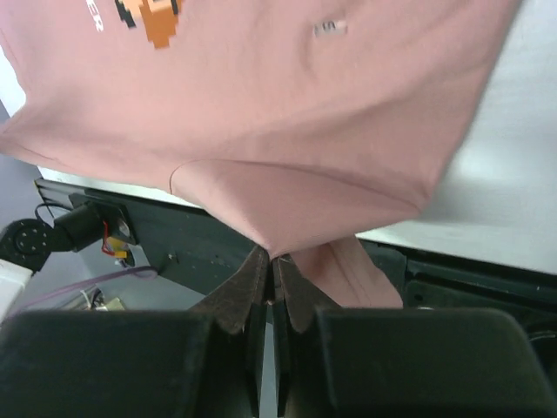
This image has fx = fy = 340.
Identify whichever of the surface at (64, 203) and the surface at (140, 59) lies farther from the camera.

the surface at (64, 203)

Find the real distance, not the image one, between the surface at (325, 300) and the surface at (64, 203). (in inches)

approx. 29.0 inches

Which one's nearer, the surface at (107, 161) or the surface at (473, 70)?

the surface at (473, 70)

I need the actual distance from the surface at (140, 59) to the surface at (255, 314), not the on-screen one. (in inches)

approx. 11.8 inches

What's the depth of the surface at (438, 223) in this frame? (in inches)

approx. 8.2 inches

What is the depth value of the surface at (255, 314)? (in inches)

approx. 2.9 inches

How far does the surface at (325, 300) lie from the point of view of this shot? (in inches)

approx. 3.3 inches

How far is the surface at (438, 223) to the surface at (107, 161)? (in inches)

approx. 12.8 inches

